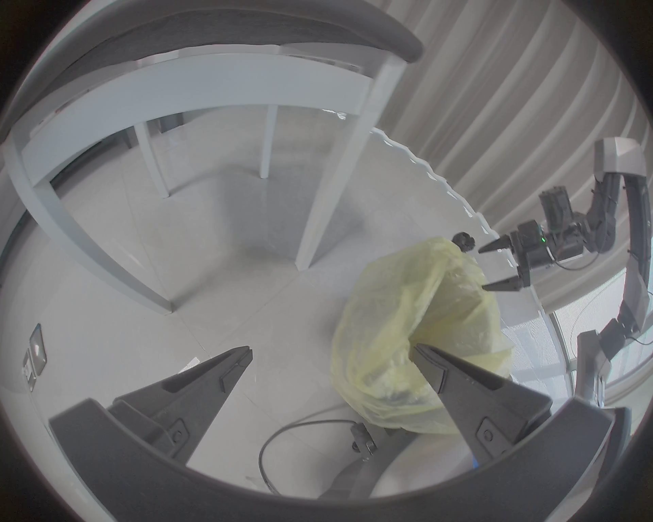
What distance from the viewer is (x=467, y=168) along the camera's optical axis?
2.862ft

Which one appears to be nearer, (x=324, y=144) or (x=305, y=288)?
(x=305, y=288)

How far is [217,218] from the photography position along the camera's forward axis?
0.43 metres

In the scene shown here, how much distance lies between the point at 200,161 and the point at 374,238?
27.57 inches

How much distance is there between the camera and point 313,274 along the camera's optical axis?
1.448 feet

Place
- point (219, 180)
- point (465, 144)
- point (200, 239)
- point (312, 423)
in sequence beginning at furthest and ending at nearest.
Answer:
point (465, 144)
point (219, 180)
point (200, 239)
point (312, 423)

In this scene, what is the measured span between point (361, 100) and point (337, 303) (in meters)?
0.39

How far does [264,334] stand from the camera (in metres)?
0.34

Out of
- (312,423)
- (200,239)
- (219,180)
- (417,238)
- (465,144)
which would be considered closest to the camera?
(312,423)

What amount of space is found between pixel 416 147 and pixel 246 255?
51.93 inches

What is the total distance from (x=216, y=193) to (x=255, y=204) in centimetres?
13.6

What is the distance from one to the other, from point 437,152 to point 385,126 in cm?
43.3

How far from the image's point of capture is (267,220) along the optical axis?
47.8cm

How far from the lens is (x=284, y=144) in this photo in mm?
704

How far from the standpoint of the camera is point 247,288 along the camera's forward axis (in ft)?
1.23

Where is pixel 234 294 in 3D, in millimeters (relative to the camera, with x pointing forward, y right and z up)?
(359, -204, -74)

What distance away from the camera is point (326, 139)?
2.763 feet

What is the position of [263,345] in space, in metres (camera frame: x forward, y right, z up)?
(0.328, -0.129, -0.174)

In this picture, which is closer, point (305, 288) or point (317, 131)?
point (305, 288)

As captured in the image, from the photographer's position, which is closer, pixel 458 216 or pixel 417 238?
pixel 417 238

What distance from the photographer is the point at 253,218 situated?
0.47 meters

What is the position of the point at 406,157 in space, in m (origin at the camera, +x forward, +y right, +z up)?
(1.072, 0.570, 0.731)

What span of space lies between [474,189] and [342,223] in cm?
111.6
